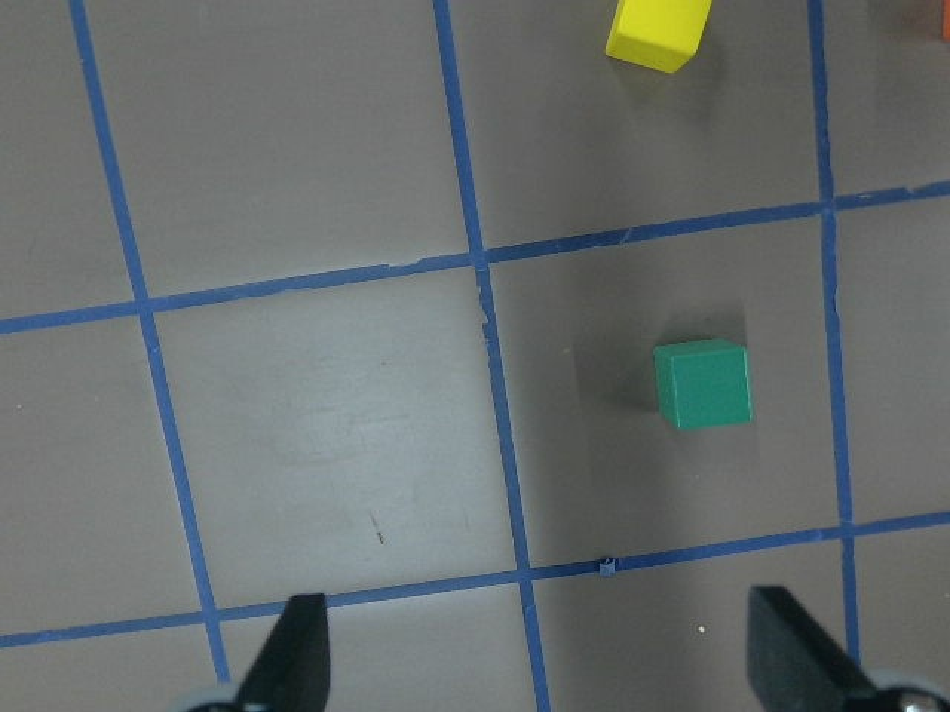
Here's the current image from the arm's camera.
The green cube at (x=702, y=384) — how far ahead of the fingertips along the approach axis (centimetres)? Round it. approximately 28 centimetres
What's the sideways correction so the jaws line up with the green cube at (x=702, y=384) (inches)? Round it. right by 5 inches
